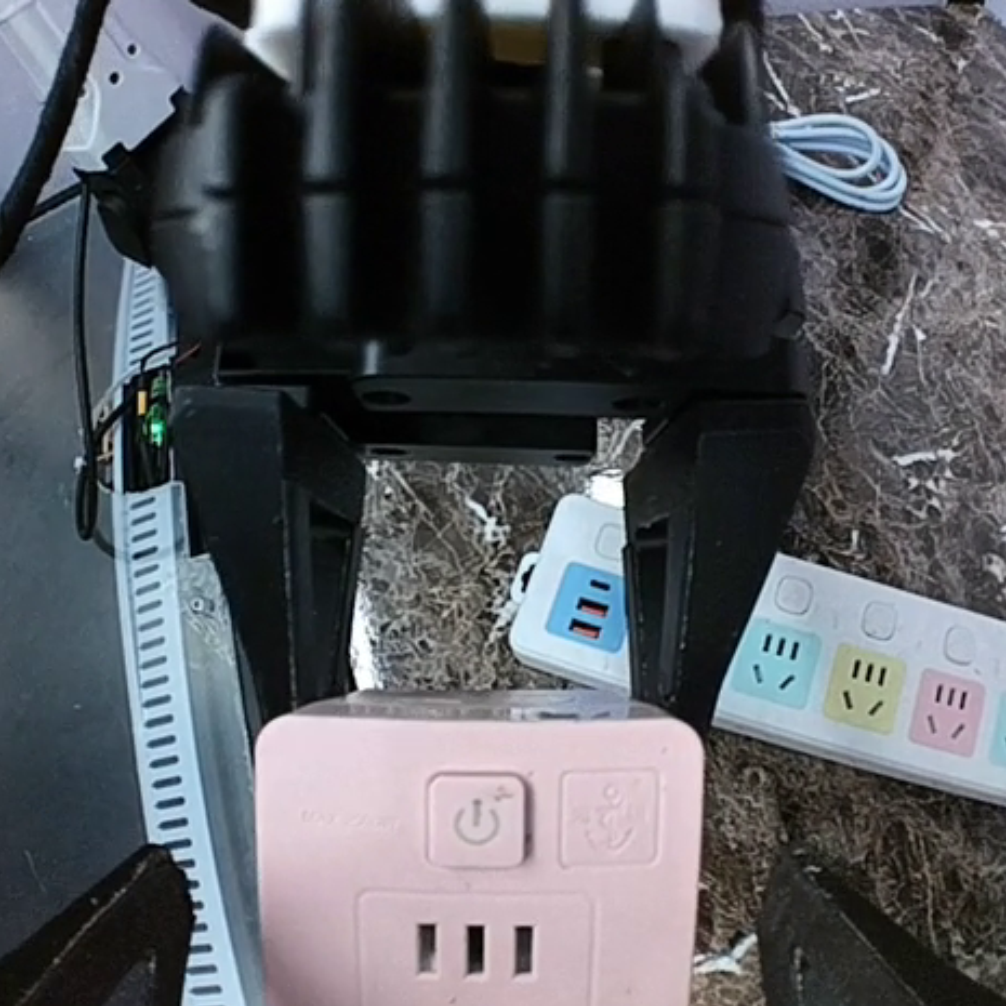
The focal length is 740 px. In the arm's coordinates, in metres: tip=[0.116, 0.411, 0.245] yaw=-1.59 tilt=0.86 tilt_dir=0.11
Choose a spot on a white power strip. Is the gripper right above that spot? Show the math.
White power strip: at (857, 671)
Where the gripper would land: (478, 897)
Gap right in the image: about 0.131 m
Gap up in the image: about 0.064 m
Image right, in the arm's axes = (cos(yaw), sin(yaw)) = (cos(-1.59), sin(-1.59)) = (-0.019, -1.000)
Image up, in the arm's axes = (-sin(yaw), cos(yaw)) = (1.000, -0.019)
Move = gap right * image right + gap up * image up = 0.131 * (-0.019, -1.000) + 0.064 * (1.000, -0.019) = (0.062, -0.132) m
Goal = tip + move = (0.116, 0.411) + (0.062, -0.132) = (0.178, 0.279) m
Length of the move = sqrt(0.062^2 + (-0.132)^2) = 0.146 m
Lined up (within 0.02 m)? 0.146 >= 0.02, so no
